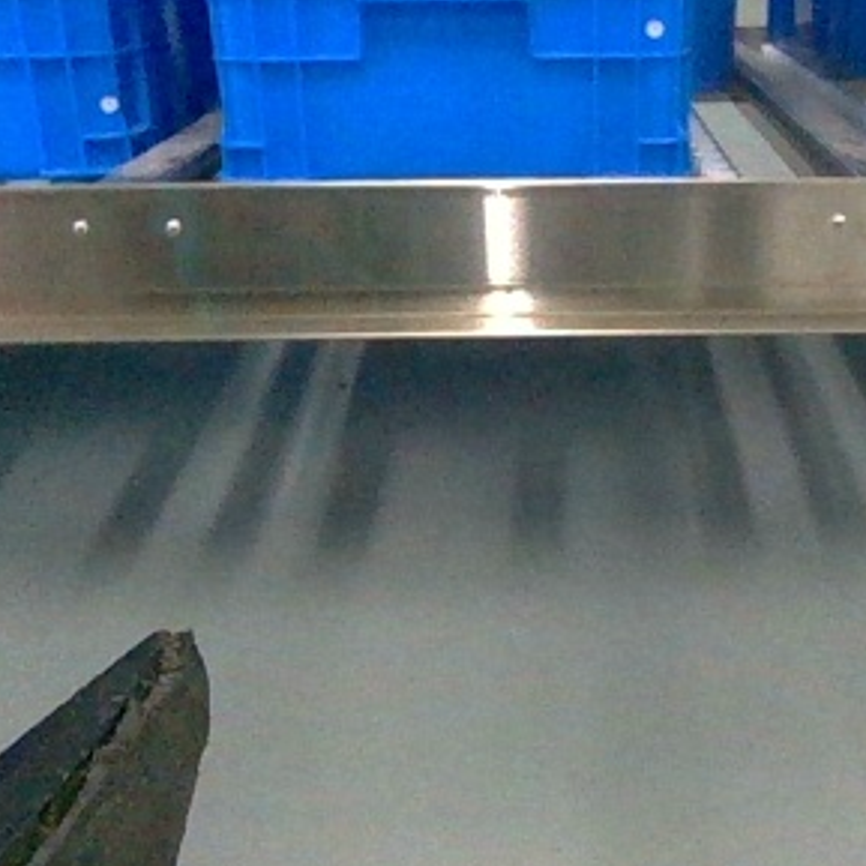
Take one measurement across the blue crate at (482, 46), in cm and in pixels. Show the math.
True span ~ 29.8 cm
Endpoints: (215, 50), (689, 44)
Span in the image = sqrt((689 - 215)**2 + (50 - 44)**2) = 474 px
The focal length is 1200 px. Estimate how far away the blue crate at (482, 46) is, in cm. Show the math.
Distance from the camera = focal length * true span / span in the image = 1200 * 29.8 / 474 = 75.4 cm
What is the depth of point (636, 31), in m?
0.752
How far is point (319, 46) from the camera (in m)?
0.754
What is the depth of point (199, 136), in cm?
87.3
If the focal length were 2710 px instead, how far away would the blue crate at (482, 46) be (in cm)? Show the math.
Distance from the camera = focal length * true span / span in the image = 2710 * 29.8 / 474 = 170.4 cm
